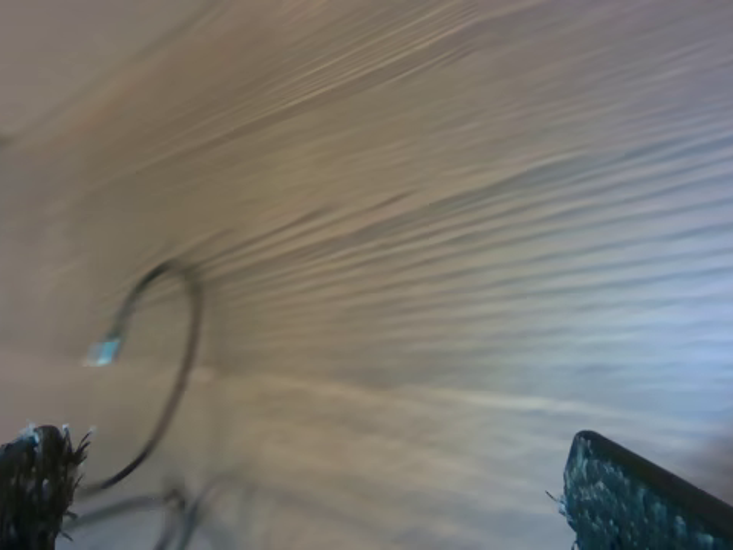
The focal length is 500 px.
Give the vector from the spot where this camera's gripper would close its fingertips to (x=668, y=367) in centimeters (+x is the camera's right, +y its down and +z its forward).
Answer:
(13.3, 0.4, 12.2)

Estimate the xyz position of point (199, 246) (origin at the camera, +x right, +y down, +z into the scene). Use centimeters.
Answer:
(-15.1, -2.6, 43.7)

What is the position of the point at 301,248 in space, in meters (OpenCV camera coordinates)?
(-0.048, -0.019, 0.359)

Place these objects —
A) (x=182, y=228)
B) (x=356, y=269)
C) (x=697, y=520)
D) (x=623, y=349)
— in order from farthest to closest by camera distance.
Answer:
(x=182, y=228), (x=356, y=269), (x=623, y=349), (x=697, y=520)

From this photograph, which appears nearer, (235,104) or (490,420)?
(490,420)

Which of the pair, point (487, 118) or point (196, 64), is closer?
point (487, 118)

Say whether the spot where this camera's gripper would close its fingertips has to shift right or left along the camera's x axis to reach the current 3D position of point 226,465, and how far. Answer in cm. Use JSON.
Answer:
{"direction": "left", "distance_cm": 9.7}

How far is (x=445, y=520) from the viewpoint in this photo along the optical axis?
0.854 feet

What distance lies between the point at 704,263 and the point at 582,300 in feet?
0.16

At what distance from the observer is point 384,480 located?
28.5 cm

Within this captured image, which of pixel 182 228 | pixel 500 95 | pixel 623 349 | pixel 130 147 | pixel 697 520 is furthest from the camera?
pixel 130 147

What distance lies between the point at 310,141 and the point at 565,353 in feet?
0.78

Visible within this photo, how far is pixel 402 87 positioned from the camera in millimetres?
331

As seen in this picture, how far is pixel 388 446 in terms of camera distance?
0.29m

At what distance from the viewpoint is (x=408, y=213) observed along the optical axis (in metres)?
0.31

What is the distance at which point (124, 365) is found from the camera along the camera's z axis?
479 millimetres

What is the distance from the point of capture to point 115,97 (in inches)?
24.43

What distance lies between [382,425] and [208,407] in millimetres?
168

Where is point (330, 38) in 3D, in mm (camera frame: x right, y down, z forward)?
(-28, -184, 382)

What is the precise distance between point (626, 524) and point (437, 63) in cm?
29.2

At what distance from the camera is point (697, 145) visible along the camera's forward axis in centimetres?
22.6

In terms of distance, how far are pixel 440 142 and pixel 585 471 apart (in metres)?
0.24

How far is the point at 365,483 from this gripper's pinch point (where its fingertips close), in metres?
0.22

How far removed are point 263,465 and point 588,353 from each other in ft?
0.74

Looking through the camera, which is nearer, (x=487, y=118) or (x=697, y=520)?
(x=697, y=520)

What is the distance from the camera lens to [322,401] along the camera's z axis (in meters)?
0.32

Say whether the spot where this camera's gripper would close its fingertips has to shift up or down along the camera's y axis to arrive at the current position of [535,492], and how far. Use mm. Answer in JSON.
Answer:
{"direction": "down", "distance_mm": 67}
